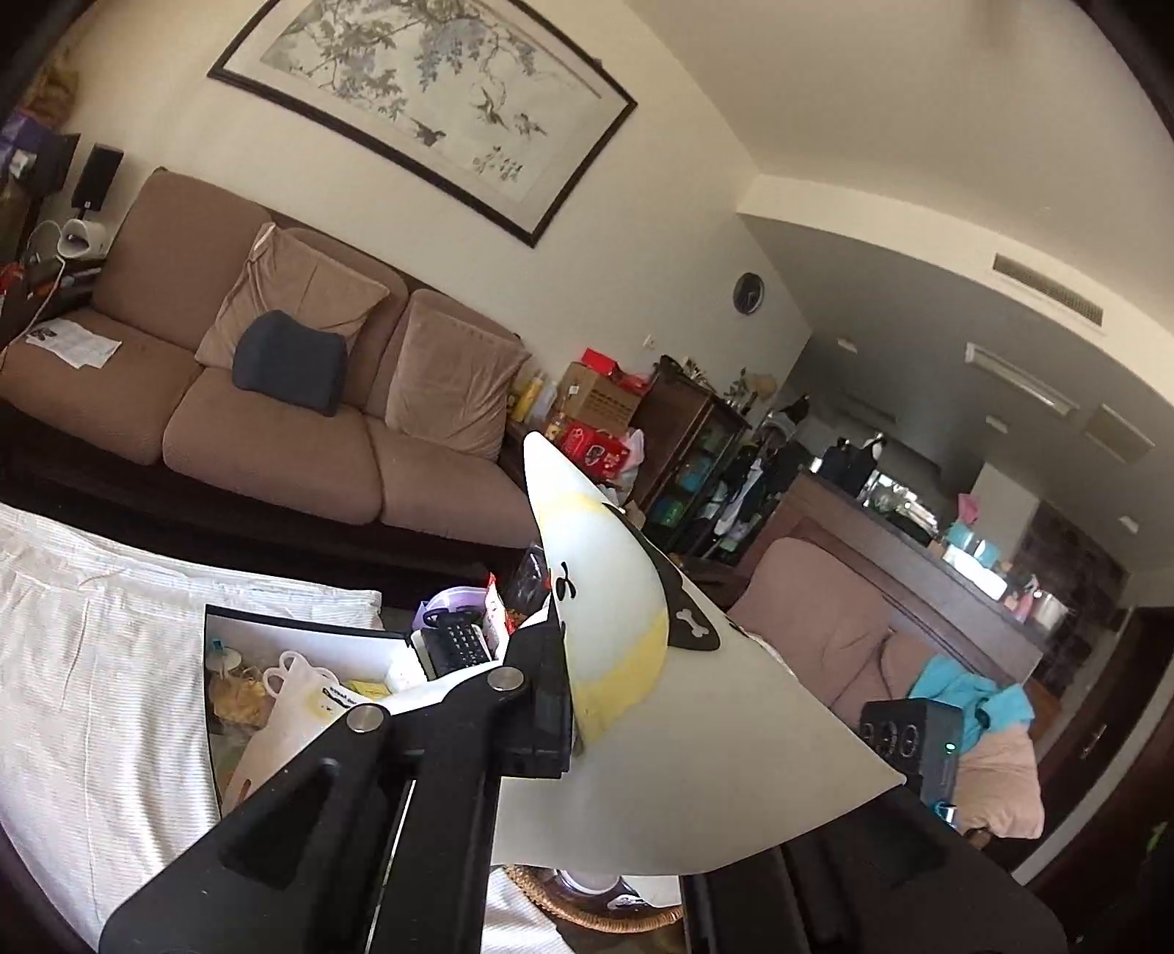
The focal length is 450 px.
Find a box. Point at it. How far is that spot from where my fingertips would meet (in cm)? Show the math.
Where the fingertips would meet: at (583, 591), depth ≈ 13.1 cm
Box: at (596, 402), depth ≈ 229.3 cm
Ahead = object depth − fingertip depth = 229.3 − 13.1 = 216.2 cm
Right of the fingertips ≈ 6.4 cm
Down from the fingertips ≈ -39.5 cm
Straight-line distance = √(ahead² + right² + down²) = √(216.2² + 6.4² + (-39.5)²) = 219.9 cm
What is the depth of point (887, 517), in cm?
162.5
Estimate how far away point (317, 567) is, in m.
1.064
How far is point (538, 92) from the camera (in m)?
1.462
